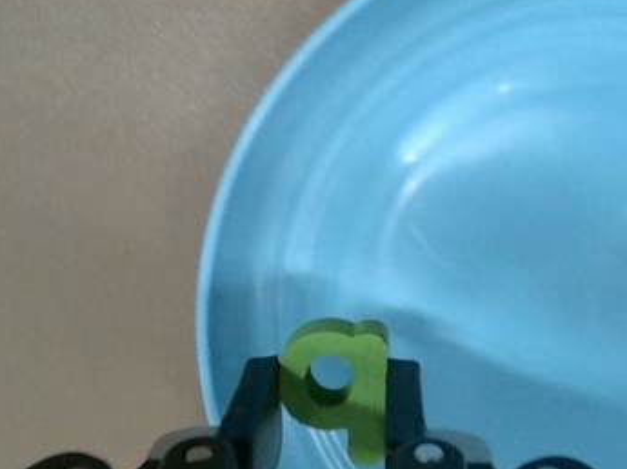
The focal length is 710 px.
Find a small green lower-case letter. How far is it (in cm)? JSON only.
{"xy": [355, 408], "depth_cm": 14.7}
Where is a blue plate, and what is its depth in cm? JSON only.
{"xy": [617, 151], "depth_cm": 18.2}
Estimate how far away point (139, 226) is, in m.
0.202
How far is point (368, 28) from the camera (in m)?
0.173
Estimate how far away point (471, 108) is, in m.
0.185
